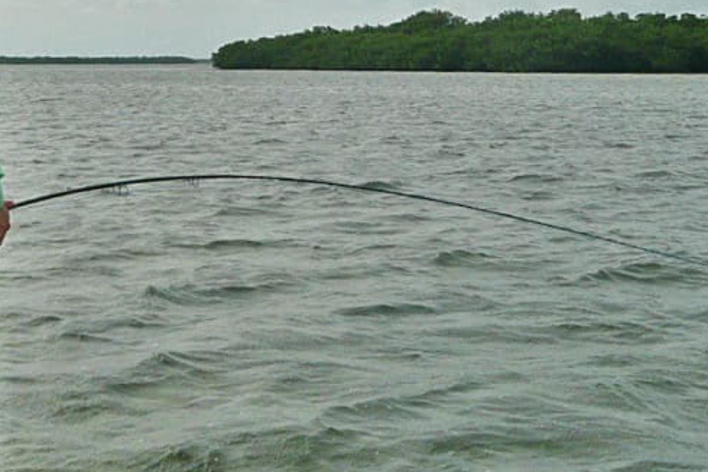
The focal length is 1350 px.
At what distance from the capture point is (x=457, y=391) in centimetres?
733

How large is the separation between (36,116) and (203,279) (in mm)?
37927

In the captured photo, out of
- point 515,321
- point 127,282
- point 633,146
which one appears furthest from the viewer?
point 633,146

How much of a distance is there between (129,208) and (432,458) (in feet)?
36.7

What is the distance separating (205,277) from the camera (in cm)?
1118

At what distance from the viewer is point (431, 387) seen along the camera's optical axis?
7420 mm

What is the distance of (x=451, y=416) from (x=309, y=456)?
943mm

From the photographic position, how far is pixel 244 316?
9415 millimetres

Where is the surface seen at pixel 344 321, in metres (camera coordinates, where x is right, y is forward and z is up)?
(-0.06, 9.27, -0.58)

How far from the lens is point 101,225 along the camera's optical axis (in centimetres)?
1505

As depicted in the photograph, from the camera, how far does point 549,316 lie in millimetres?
9494

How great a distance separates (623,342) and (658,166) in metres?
15.8

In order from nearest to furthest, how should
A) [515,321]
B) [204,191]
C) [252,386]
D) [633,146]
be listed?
[252,386]
[515,321]
[204,191]
[633,146]

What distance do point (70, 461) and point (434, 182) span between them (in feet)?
48.7

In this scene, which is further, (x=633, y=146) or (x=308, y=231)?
(x=633, y=146)

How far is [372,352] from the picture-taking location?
833cm

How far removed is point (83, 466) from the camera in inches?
241

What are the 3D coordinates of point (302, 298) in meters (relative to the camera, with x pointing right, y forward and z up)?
(-0.39, 10.16, -0.46)

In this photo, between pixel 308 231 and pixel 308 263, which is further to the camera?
pixel 308 231

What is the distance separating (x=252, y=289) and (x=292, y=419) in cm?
380

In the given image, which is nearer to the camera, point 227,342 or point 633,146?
point 227,342

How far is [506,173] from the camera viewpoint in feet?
73.0

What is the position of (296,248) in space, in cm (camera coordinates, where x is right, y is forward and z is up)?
(-54, 1287, -12)
